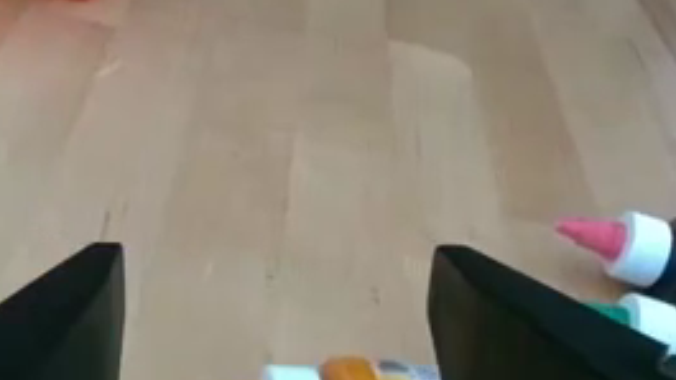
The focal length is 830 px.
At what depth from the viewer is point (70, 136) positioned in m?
0.330

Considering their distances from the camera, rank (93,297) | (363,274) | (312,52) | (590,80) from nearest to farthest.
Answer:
(93,297) < (363,274) < (312,52) < (590,80)

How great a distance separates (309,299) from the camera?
1.000 ft

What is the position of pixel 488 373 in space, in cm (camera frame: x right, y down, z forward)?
(1.5, 1.9, 9.3)

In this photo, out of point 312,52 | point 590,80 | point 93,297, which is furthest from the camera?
point 590,80

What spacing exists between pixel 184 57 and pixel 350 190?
0.363 feet

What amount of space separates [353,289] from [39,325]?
24.2 centimetres

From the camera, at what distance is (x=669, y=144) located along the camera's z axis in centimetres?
46.9

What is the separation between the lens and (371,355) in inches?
11.60

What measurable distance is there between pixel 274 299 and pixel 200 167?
73 millimetres

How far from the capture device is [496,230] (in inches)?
14.50

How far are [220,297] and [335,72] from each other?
173 millimetres

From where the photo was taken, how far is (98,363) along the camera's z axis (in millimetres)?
88

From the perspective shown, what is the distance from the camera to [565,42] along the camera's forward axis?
0.533 metres

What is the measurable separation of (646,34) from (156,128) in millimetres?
368

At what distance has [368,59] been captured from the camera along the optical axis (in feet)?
1.472

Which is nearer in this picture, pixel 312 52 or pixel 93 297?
pixel 93 297

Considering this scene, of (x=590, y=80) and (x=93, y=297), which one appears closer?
(x=93, y=297)

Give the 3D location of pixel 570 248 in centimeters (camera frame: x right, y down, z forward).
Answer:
(9.6, 2.4, 37.5)

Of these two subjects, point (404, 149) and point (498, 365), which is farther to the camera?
point (404, 149)

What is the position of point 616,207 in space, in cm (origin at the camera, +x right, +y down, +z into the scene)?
(12.6, 0.7, 40.9)

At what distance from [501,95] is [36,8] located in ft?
0.815

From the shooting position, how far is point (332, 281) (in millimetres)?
315
